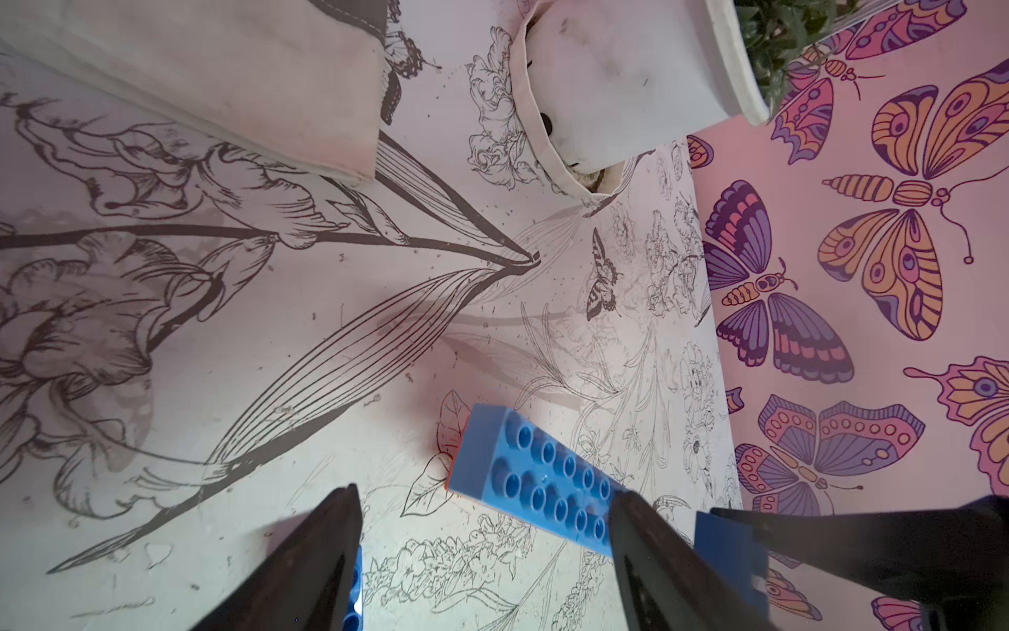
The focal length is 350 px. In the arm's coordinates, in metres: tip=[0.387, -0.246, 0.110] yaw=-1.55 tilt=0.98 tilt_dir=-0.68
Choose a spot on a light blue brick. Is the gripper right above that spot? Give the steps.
Light blue brick: at (538, 481)
Where the gripper would land: (343, 462)
Error right in the picture: about 0.047 m
Error up in the picture: about -0.004 m
Picture right, in the arm's axes = (cos(yaw), sin(yaw)) = (cos(-1.55), sin(-1.55)) = (0.021, -1.000)
Picture up, in the arm's axes = (-sin(yaw), cos(yaw)) = (1.000, 0.021)
Move = error right * picture right + error up * picture up = 0.047 * (0.021, -1.000) + (-0.004) * (1.000, 0.021) = (-0.003, -0.047) m
New position = tip + move = (0.387, -0.246) + (-0.003, -0.047) = (0.384, -0.293) m
Length of the move = sqrt((-0.003)^2 + (-0.047)^2) = 0.047 m
Lined up (within 0.02 m)? 0.047 >= 0.02, so no
